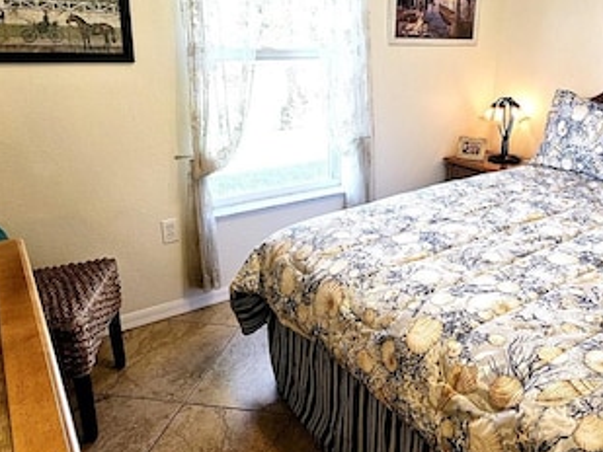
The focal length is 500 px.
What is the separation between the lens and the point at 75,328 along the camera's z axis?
1.81m

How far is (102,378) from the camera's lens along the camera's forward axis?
7.67 ft

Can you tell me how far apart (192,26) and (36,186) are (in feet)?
3.04

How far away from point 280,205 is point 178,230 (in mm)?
537

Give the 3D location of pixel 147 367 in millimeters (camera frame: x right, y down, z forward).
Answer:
(-620, 582, 2385)

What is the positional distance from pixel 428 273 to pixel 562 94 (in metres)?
1.79

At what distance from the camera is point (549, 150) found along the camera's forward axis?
2542 millimetres

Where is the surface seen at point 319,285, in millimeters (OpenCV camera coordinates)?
(70, 174, 1590)

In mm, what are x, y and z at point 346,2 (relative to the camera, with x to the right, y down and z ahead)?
(249, -1189, 2551)

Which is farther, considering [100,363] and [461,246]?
[100,363]

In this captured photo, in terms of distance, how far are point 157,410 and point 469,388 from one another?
55.0 inches

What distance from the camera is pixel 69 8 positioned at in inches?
83.1

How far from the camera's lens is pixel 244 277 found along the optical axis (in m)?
1.94

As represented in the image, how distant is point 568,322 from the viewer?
1.18 m

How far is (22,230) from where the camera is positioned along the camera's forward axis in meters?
2.33

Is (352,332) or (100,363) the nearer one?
(352,332)

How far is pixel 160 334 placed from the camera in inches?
103

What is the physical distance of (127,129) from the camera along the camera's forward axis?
237 cm

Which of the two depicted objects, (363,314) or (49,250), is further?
(49,250)

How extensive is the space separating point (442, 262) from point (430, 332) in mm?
351

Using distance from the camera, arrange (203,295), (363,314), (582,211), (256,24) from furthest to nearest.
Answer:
1. (203,295)
2. (256,24)
3. (582,211)
4. (363,314)

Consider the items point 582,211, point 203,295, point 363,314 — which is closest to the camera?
point 363,314

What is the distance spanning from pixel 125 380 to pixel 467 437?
1.61 meters
